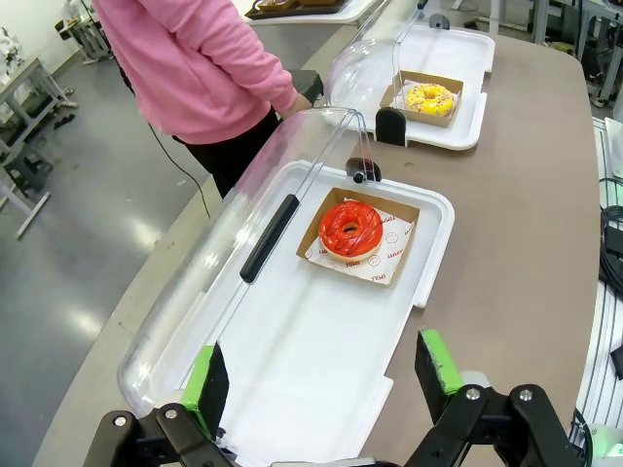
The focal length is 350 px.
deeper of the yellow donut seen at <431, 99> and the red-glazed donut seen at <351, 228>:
the yellow donut
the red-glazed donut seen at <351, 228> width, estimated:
9.0 cm
